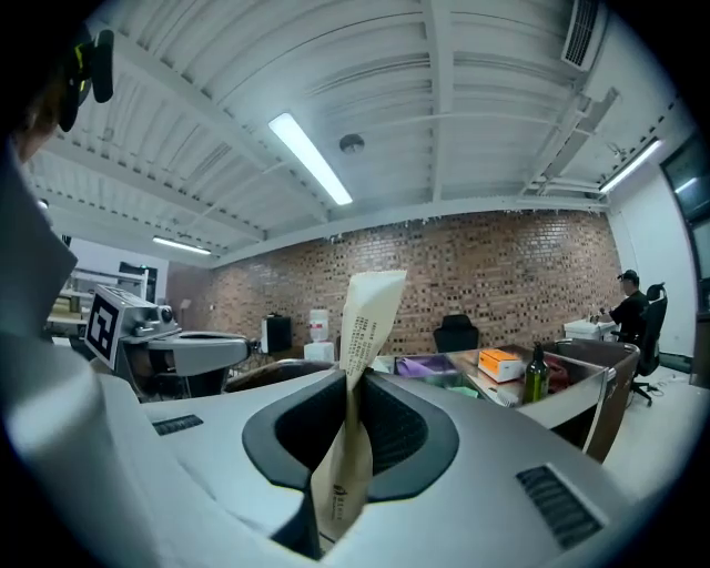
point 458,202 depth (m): 2.66
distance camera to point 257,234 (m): 4.63
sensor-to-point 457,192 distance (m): 2.74
